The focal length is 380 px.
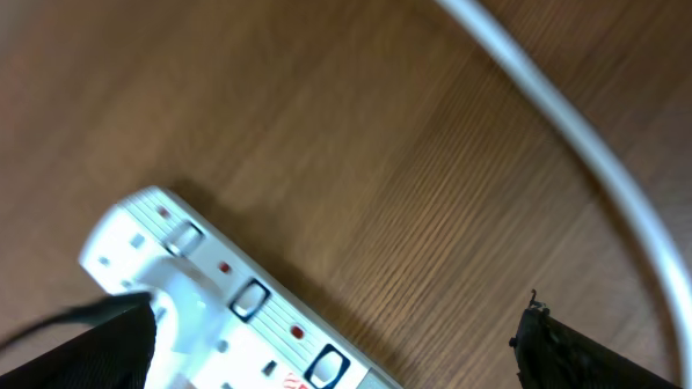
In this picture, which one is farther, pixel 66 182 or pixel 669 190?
pixel 66 182

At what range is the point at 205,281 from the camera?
0.19 meters

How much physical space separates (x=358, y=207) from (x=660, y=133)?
0.16m

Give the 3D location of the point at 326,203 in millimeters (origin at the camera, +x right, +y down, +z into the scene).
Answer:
(-12, 5, 230)

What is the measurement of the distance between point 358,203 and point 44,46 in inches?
12.04

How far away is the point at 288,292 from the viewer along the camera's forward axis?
0.22 meters

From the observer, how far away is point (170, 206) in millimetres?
226

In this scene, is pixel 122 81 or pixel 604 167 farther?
pixel 122 81

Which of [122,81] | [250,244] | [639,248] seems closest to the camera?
[639,248]

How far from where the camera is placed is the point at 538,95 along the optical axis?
21.4 centimetres

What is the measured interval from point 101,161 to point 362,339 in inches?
8.92

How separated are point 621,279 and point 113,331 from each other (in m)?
0.22

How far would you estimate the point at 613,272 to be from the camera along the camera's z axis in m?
0.19

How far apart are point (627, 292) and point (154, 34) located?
0.35m

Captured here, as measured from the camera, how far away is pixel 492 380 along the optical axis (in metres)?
0.19

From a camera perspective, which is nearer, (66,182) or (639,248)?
(639,248)

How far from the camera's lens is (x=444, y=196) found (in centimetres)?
21.5

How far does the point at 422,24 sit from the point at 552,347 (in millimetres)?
213

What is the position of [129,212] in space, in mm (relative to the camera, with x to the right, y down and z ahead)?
(-134, 11, 228)

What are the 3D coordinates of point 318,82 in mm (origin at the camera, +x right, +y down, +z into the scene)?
(-19, -74, 249)

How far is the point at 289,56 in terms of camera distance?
0.843 feet

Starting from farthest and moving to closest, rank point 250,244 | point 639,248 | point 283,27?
point 283,27
point 250,244
point 639,248

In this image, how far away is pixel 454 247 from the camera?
0.21 metres
